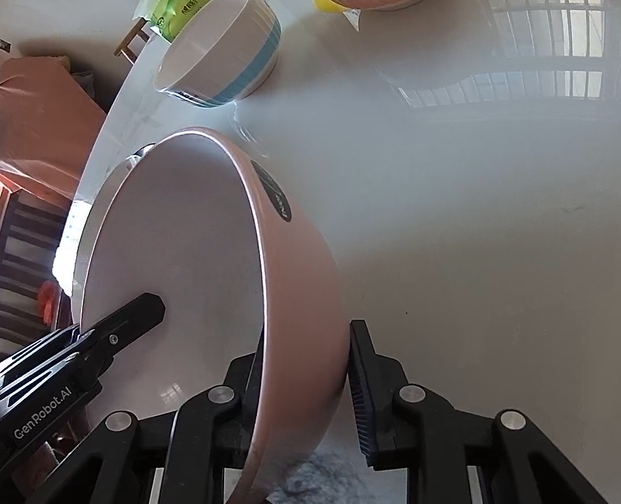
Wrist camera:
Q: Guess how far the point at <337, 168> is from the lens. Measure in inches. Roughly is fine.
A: 7 inches
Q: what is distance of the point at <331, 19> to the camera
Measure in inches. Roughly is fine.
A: 8 inches
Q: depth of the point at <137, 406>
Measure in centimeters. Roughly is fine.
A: 15 centimeters
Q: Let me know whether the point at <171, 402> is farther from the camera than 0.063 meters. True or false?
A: True
